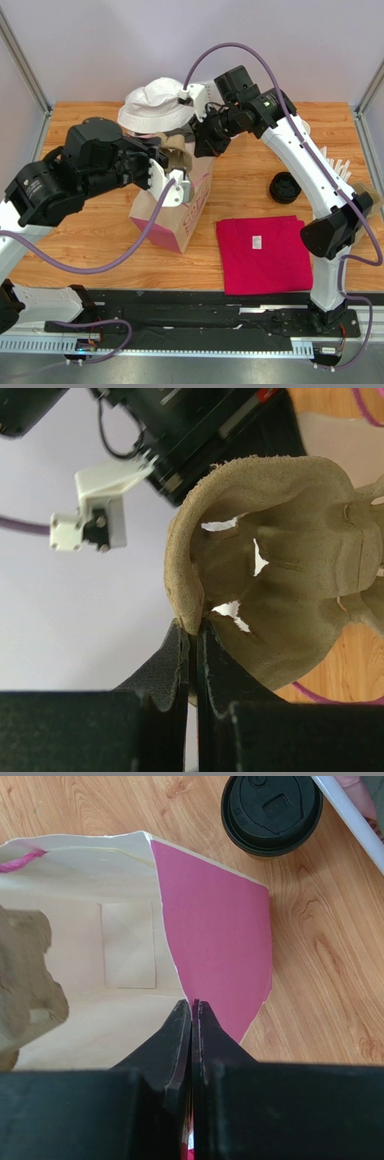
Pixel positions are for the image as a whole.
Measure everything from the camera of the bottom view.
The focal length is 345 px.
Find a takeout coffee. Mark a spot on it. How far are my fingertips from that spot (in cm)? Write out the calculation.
Where the fingertips would meet: at (190, 1006), depth ≈ 14.9 cm
Takeout coffee: at (272, 812), depth ≈ 29.6 cm
Forward = object depth − fingertip depth = 29.6 − 14.9 = 14.7 cm
Right of the fingertips ≈ 7.0 cm
Down from the fingertips ≈ -15.1 cm
Straight-line distance = √(forward² + right² + down²) = √(14.7² + 7.0² + (-15.1)²) = 22.2 cm
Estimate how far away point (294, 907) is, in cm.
39.6
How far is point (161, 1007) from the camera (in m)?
0.365
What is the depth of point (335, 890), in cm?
38.8
